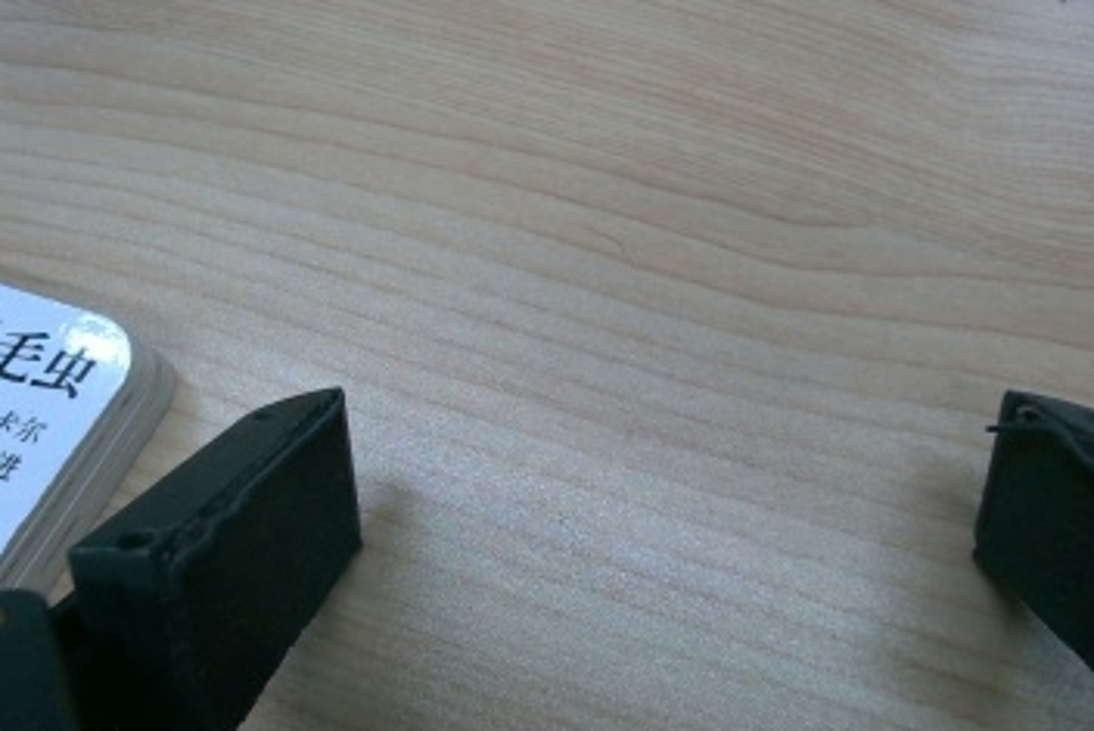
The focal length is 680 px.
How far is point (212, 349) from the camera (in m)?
0.112
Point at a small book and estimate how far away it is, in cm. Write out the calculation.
Pixel: (60, 387)
Edges: (60, 303), (60, 567)
Size in pixels = 567 - 303 = 264 px
True size: about 3.9 cm
Depth = focal length * true size / size in pixels = 680 * 3.9 / 264 = 10.0 cm
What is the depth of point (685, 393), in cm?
10.7
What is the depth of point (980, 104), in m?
0.136
